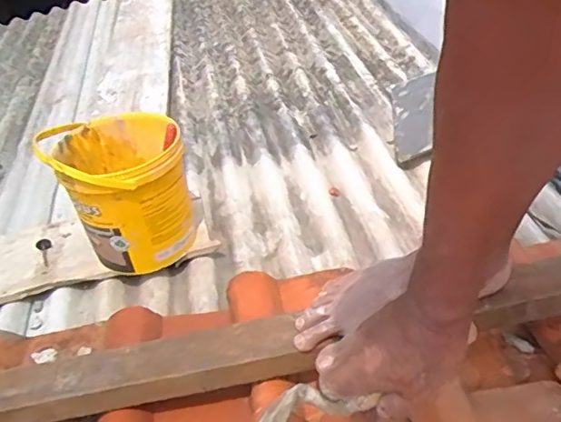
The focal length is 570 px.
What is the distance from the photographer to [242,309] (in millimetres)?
763

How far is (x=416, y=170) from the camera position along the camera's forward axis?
1075 millimetres

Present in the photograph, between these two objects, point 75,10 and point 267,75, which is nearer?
point 267,75

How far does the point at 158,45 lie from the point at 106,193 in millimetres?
956

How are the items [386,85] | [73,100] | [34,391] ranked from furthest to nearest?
1. [73,100]
2. [386,85]
3. [34,391]

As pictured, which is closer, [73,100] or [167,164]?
[167,164]

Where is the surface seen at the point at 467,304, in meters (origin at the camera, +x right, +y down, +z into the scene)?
(0.141, 0.070, 0.428)

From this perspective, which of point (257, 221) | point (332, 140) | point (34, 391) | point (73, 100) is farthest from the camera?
point (73, 100)

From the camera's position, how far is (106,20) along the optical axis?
1.83 metres

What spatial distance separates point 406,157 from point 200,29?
94.4cm

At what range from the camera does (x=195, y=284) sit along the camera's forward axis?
2.815 ft

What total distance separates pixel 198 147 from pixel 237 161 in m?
0.11

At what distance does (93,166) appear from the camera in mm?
906

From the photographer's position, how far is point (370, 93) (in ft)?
4.31

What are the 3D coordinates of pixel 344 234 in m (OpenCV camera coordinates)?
(0.106, 0.038, 0.943)

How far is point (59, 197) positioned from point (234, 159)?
339 millimetres

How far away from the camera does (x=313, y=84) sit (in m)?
1.40

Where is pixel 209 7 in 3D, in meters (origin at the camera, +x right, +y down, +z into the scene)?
(-0.239, -0.680, 1.902)

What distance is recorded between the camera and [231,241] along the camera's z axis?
3.170ft

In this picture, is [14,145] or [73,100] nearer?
[14,145]

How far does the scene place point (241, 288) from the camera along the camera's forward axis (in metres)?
0.78

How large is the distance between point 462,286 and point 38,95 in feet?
4.42

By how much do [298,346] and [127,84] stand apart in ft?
3.24
